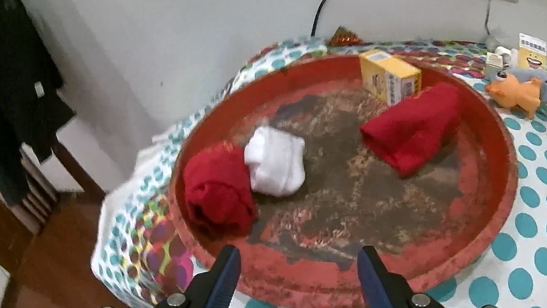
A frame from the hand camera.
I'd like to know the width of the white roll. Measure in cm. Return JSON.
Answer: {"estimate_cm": 5.0}
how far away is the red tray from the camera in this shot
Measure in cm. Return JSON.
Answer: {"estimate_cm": 13.3}
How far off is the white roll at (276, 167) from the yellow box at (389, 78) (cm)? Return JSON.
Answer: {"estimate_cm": 16.1}
